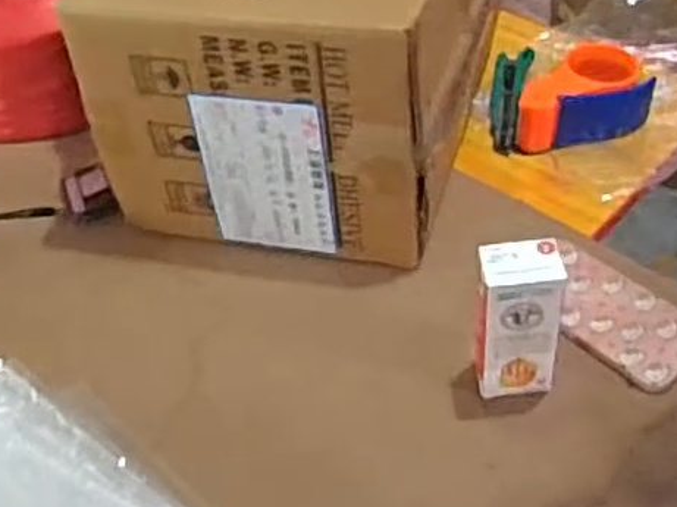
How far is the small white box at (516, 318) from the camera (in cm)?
70.1
